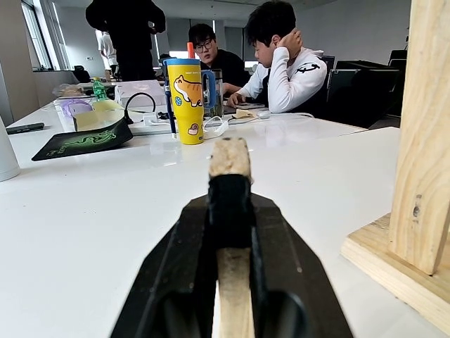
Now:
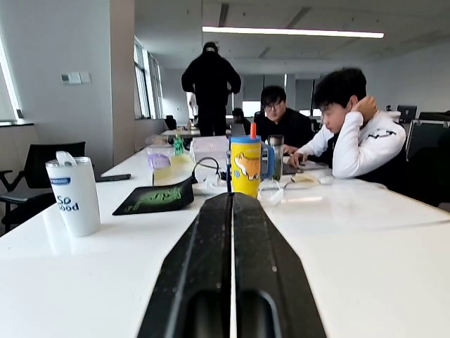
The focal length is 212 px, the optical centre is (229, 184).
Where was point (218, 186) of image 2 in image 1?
[158, 122]
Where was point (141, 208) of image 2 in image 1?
[68, 151]
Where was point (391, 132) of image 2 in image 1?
[315, 66]
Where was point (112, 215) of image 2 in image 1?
[32, 160]
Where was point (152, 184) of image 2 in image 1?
[76, 130]
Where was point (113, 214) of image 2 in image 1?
[33, 159]
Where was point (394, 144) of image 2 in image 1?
[318, 77]
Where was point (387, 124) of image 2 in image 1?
[312, 59]
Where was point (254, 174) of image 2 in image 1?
[197, 100]
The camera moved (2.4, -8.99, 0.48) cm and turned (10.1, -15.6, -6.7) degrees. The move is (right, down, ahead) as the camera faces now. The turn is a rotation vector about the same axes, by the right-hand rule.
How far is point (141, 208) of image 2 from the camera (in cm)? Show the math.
In image 1: (68, 151)
Lens distortion: small
Corrected for the turn = (68, 151) rotated by (-10.1, 15.6, 6.7) degrees = (149, 178)
Disparity in y = 178 - 208 = -30 px
Pixels from centre = 178 - 184 = -6 px
Depth = (focal length × move down - pixels from centre × move ahead) / disparity = (212 × (-8.99) - (-6) × 0.48) / (-30) = (-1905.88 - (-2.88)) / (-30) = -1903 / (-30) = 63.4 cm
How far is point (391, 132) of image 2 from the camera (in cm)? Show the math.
In image 1: (315, 66)
Lens distortion: small
Corrected for the turn = (315, 66) rotated by (-10.1, 15.6, 6.7) degrees = (395, 111)
Disparity in y = 111 - 132 = -21 px
Pixels from centre = 111 - 184 = -73 px
Depth = (focal length × move down - pixels from centre × move ahead) / disparity = (212 × (-8.99) - (-73) × 0.48) / (-21) = (-1905.88 - (-35.04)) / (-21) = -1870.84 / (-21) = 89.1 cm
